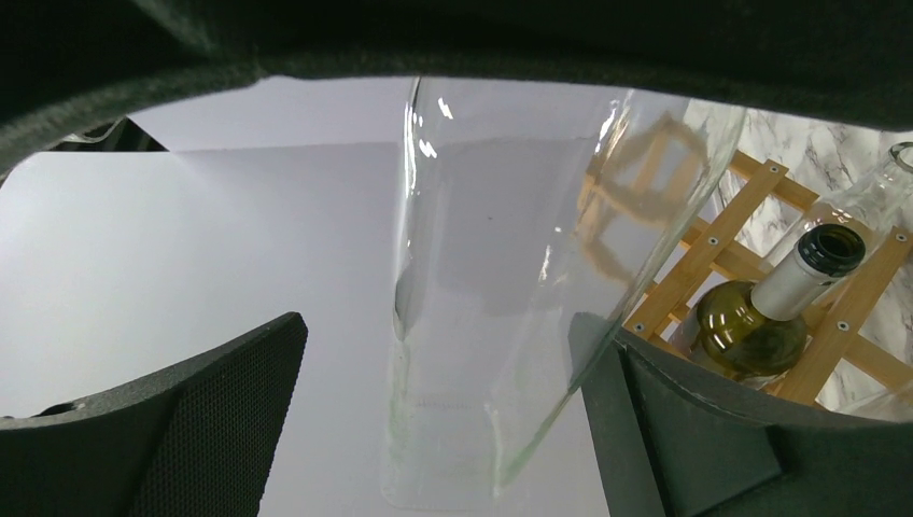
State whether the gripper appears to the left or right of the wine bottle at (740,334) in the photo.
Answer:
left
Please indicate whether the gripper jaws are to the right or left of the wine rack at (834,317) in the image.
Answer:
left
